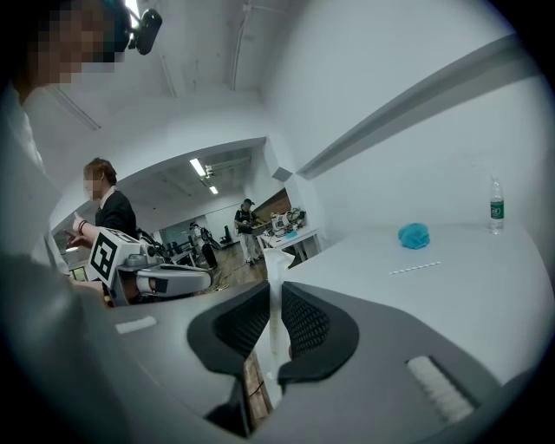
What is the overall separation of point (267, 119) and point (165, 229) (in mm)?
5638

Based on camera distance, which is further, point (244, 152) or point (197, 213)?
point (197, 213)

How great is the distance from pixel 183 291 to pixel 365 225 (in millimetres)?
1359

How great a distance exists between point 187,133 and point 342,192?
2.046 meters

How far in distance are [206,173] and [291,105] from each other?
334.2cm

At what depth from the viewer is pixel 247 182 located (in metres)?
5.122

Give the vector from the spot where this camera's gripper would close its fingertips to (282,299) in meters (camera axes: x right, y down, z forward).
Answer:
(0.011, 0.014, -0.009)

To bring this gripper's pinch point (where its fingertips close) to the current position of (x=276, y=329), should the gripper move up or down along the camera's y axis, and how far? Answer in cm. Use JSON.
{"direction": "down", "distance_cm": 5.0}

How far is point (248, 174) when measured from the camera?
4.691 meters

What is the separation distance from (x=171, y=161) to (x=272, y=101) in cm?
163.3

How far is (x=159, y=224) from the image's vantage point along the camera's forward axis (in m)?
4.382

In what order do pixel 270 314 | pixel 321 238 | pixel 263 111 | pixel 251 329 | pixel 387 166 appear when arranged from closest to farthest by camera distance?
1. pixel 251 329
2. pixel 270 314
3. pixel 387 166
4. pixel 321 238
5. pixel 263 111

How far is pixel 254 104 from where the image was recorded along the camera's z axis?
166.7 cm

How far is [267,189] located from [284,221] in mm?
1931

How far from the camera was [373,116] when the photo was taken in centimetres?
61.7

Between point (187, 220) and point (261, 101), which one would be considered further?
point (187, 220)

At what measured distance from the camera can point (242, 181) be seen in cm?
558.7

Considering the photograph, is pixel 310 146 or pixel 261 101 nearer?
pixel 310 146

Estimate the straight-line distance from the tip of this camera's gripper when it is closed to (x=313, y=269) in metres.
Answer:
0.591

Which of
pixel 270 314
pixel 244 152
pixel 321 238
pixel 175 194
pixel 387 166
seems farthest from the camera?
pixel 175 194

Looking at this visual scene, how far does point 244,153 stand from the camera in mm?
3819

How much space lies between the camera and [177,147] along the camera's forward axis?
130.8 centimetres

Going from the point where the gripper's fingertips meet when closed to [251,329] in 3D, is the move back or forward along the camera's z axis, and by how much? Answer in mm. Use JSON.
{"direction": "back", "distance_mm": 31}

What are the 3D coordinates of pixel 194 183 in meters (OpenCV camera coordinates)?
(-3.517, -1.486, 4.915)

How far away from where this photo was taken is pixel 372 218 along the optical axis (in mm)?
1010

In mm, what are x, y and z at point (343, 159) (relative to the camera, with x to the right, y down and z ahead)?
(621, -558, 1094)

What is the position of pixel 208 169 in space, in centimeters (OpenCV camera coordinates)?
(-194.8, -138.0, 331.7)
